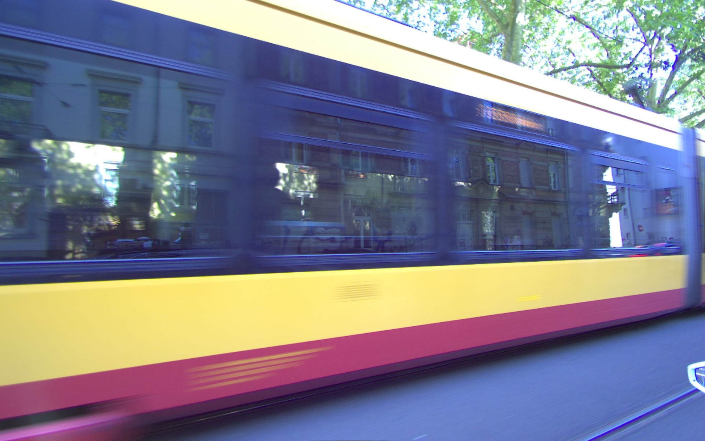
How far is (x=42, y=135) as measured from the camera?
194 cm

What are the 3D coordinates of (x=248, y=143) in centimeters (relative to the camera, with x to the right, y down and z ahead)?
(-144, -103, 487)

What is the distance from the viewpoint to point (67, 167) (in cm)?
201

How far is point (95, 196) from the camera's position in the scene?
6.75 ft

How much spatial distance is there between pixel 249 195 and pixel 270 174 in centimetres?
40

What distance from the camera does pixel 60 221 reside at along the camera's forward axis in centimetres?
198

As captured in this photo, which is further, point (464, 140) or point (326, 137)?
point (464, 140)

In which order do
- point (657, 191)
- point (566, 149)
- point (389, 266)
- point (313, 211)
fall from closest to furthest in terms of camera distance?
1. point (313, 211)
2. point (389, 266)
3. point (566, 149)
4. point (657, 191)

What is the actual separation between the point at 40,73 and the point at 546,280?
4.65 meters

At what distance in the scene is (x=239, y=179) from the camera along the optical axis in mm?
4822

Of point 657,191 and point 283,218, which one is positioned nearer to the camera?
point 283,218

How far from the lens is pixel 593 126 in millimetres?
4708

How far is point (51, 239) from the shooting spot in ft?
6.60

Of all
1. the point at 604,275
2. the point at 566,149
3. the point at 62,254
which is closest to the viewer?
the point at 62,254

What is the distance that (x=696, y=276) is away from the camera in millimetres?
6250

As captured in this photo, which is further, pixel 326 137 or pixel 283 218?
pixel 283 218

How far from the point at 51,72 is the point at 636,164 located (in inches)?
260

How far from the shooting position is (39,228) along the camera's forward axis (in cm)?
196

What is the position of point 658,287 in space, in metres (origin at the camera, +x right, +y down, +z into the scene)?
(4.57, 0.92, 5.45)

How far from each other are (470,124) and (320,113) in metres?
1.56

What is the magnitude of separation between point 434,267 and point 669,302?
16.9ft

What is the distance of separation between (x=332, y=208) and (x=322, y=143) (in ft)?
1.55

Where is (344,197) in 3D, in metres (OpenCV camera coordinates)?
(-0.08, -0.20, 2.83)
